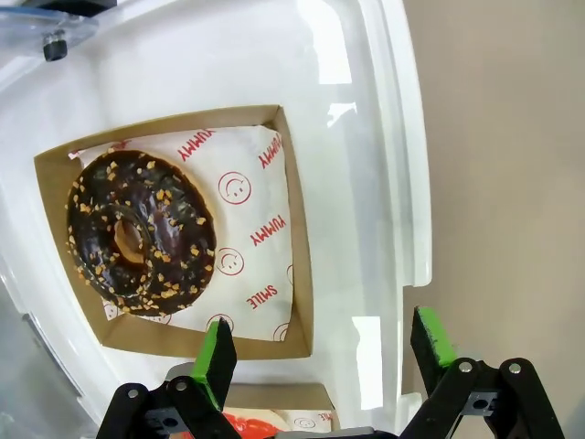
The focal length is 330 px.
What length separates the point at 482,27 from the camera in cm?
13.5

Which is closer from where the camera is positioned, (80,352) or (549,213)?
(549,213)

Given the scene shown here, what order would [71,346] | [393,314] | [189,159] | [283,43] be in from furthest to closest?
[71,346] → [393,314] → [189,159] → [283,43]

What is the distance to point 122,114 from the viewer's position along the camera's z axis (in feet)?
0.515

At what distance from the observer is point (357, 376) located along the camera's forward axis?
21.3 centimetres

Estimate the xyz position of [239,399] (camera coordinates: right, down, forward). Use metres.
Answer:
(-0.037, 0.124, 0.210)

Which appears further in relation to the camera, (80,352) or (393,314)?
(80,352)

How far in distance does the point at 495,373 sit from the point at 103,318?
22.1 cm

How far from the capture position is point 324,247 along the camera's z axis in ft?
0.586

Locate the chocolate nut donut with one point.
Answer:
(140,233)

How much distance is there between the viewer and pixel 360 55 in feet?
0.452

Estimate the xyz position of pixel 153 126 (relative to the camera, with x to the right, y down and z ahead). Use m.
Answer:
(-0.065, -0.046, 0.143)

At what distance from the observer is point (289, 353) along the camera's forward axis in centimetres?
17.4

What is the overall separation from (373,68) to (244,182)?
0.084 metres

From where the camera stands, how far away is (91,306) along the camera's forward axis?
0.606 ft

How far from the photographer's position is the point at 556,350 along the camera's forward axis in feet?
0.699

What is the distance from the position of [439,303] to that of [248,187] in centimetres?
14.1

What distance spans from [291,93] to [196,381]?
0.130 m
